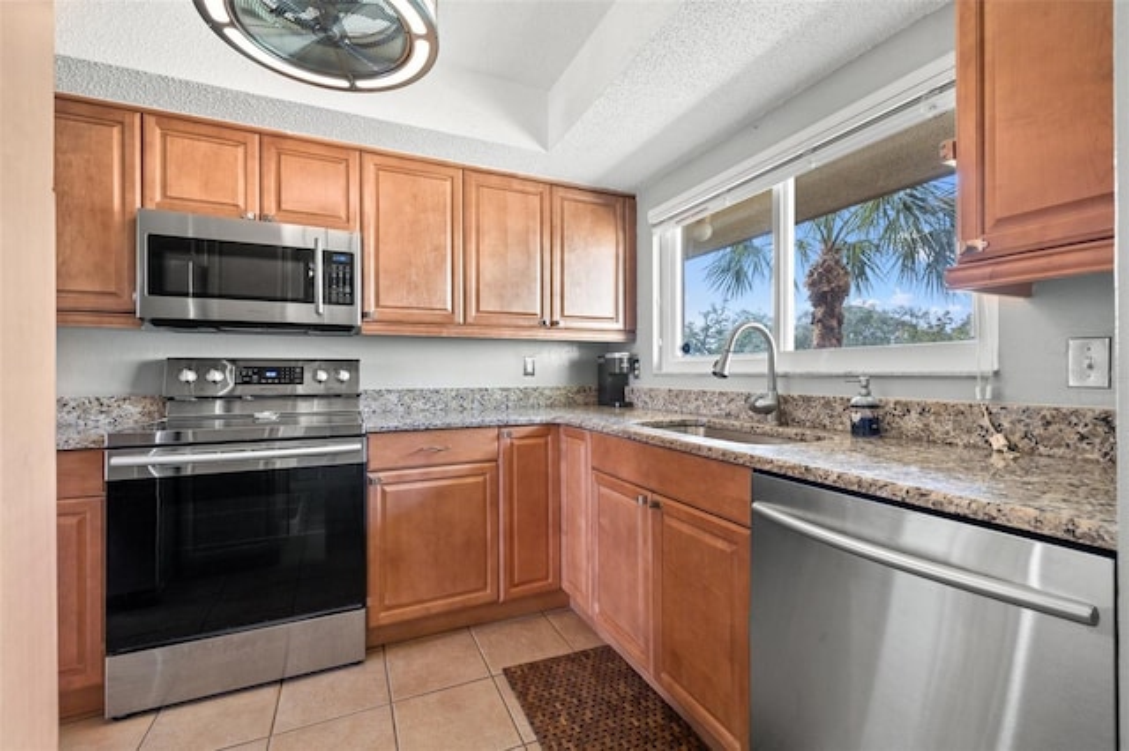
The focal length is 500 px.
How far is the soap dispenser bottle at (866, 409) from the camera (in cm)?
155.1
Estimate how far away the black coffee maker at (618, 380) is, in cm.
285.7
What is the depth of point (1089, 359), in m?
1.143
